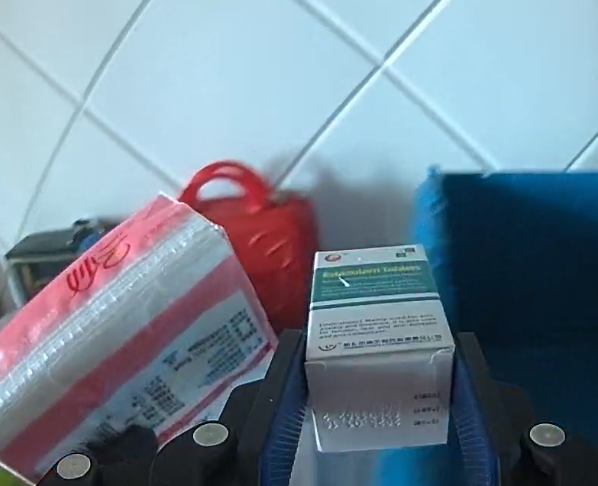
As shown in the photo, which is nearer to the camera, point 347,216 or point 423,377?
point 423,377

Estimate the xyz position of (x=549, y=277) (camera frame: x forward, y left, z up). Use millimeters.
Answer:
(625, -367, -55)

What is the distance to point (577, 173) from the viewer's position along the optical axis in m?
0.567

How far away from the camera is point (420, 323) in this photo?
0.114 meters

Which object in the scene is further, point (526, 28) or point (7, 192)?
point (7, 192)

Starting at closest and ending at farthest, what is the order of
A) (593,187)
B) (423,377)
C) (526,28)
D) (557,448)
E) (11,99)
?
(557,448) < (423,377) < (593,187) < (526,28) < (11,99)

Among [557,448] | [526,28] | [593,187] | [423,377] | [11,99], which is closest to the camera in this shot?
[557,448]

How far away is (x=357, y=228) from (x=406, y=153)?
0.172 m

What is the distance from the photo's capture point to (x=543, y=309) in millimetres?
643

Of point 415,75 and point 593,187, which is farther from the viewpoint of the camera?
point 415,75

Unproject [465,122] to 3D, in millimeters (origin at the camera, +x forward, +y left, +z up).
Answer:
(803, -301, 221)

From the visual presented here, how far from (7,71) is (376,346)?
103.8 centimetres

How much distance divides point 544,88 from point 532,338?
0.466m

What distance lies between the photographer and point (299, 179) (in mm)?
874

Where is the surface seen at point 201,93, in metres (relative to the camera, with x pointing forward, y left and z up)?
(0.821, 0.185, 0.268)

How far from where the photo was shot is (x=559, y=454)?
6.5 cm

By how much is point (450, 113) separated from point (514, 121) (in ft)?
0.414

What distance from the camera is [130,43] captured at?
0.790 m

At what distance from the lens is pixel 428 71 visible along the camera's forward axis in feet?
2.534

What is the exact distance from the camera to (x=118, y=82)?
0.821 metres

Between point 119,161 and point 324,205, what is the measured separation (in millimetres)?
419

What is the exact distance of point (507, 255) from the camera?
63.0 cm

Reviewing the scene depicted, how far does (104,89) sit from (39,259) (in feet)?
1.166
